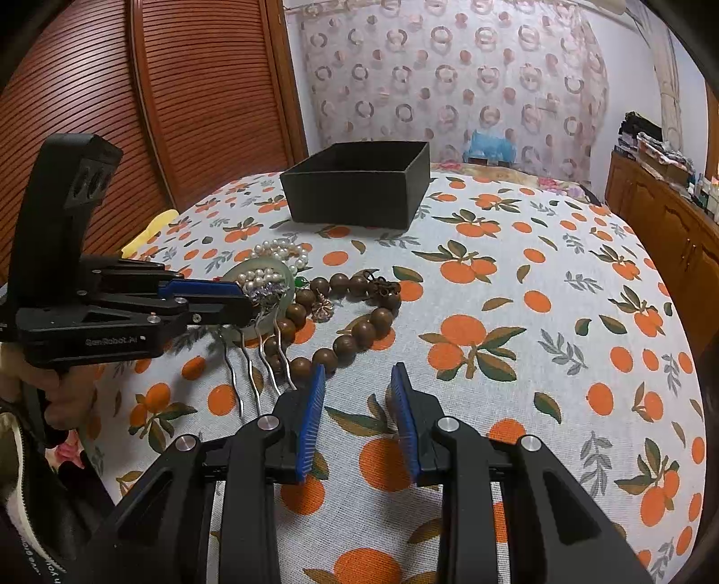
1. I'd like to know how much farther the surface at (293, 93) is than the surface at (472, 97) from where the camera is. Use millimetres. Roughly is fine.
262 mm
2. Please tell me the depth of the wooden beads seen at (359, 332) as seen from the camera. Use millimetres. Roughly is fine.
156 mm
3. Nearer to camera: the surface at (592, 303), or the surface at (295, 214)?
the surface at (592, 303)
